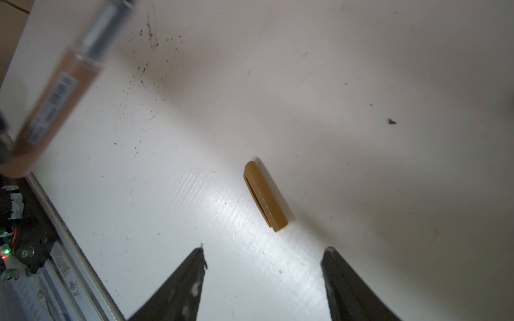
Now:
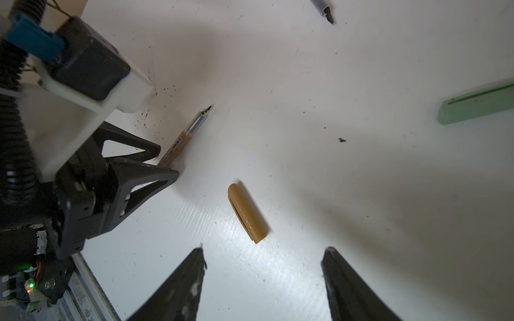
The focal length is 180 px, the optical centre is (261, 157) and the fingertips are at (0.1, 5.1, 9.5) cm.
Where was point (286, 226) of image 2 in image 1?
[312, 215]
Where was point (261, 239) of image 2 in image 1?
[282, 227]
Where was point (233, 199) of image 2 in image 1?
[249, 179]
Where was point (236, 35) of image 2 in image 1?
out of view
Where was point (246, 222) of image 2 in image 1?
[265, 207]
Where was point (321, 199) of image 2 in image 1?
[358, 188]
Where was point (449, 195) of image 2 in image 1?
out of view
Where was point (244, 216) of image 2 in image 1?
[263, 200]
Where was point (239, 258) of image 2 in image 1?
[252, 244]
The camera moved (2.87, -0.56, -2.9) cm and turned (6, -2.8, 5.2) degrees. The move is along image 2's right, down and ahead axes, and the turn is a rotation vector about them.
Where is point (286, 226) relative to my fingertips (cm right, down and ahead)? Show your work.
Match in image 1: (312, 215)
Lens distortion: small
Without the rotation = (312, 215) rotated by (-6, 2.8, -5.2) degrees = (330, 232)
Disparity in x = 330 - 286 = 44 px
Pixels from centre = 330 - 261 = 69 px
Depth = (focal length * move right - pixels from centre * move ahead) / disparity = (180 * 2.87 - 69 * (-2.9)) / 44 = (516.6 - (-200.1)) / 44 = 716.7 / 44 = 16.3 cm
Right of the camera ~ 2.3 cm
Down from the camera ~ 5.9 cm
From the fingertips = (right, down, depth) - fingertips = (2.3, 5.9, 16.3) - (0.1, 5.1, 9.5) = (2.2, 0.8, 6.8) cm
Would the fingertips close on that exact spot? no
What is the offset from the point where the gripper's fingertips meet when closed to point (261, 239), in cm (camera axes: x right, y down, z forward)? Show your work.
Match in image 1: (282, 227)
Lens distortion: small
Without the rotation = (282, 227) rotated by (-6, 2.8, -5.2) degrees = (300, 248)
Disparity in x = 300 - 261 = 39 px
Pixels from centre = 300 - 261 = 39 px
Depth = (focal length * move right - pixels from centre * move ahead) / disparity = (180 * 2.87 - 39 * (-2.9)) / 39 = (516.6 - (-113.1)) / 39 = 629.7 / 39 = 16.1 cm
Right of the camera ~ 0.1 cm
Down from the camera ~ 6.9 cm
From the fingertips = (right, down, depth) - fingertips = (0.1, 6.9, 16.1) - (0.1, 5.1, 9.5) = (0.0, 1.8, 6.6) cm
Would the fingertips close on that exact spot? no
